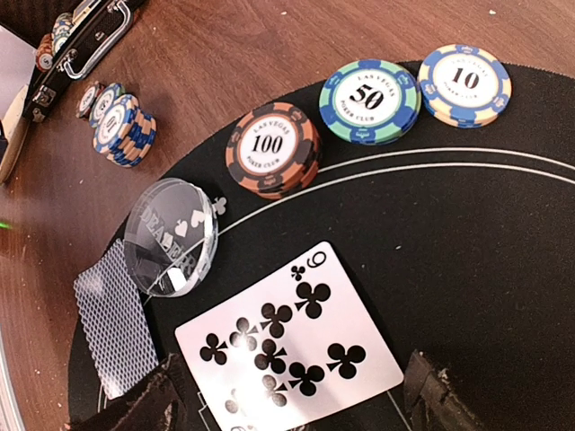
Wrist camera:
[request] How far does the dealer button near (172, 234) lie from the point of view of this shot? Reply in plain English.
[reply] The camera is 14.0 cm from the dealer button near (172, 234).
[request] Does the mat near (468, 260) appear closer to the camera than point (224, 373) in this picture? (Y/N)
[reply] Y
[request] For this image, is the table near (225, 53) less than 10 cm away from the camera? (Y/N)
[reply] N
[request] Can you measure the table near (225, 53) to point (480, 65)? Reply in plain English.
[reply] They're about 14.6 cm apart.
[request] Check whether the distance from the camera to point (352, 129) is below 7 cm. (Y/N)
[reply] N
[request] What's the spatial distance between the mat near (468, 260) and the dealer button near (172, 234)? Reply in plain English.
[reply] I'd say 12.8 cm.
